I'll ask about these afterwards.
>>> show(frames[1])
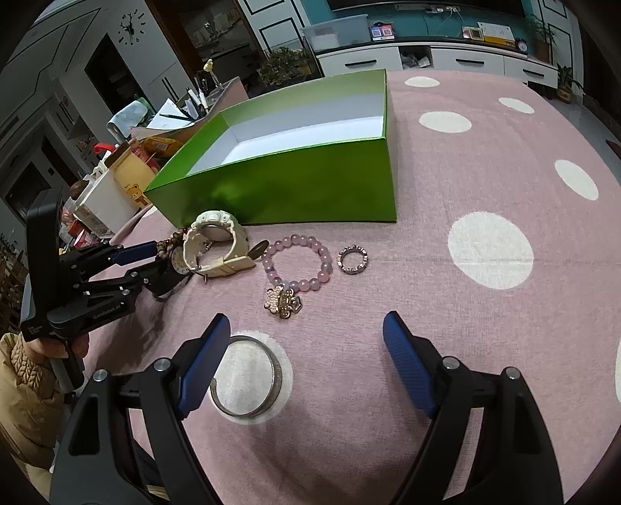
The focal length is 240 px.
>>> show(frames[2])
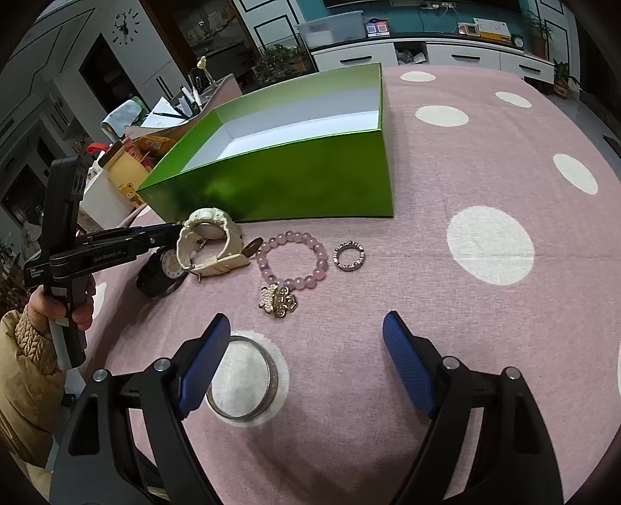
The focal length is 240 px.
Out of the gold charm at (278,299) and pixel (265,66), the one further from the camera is pixel (265,66).
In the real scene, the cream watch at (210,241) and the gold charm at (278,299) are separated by 4.8 inches, point to point.
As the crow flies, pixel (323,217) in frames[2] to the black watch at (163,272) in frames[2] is 6.1 inches.
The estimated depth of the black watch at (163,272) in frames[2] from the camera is 7.6 inches.
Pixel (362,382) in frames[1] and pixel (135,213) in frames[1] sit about 20.8 inches from each other.
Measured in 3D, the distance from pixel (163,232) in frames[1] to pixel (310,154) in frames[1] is 10.4 inches.
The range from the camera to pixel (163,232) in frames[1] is 11.9 inches.
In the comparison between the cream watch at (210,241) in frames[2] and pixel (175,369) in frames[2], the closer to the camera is pixel (175,369) in frames[2].
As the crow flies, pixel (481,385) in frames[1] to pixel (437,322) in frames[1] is 2.7 inches.
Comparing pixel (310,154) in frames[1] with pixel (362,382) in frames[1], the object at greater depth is pixel (310,154) in frames[1].
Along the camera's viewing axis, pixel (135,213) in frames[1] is 16.4 inches out.
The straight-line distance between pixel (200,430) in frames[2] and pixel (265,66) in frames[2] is 84.5 inches.
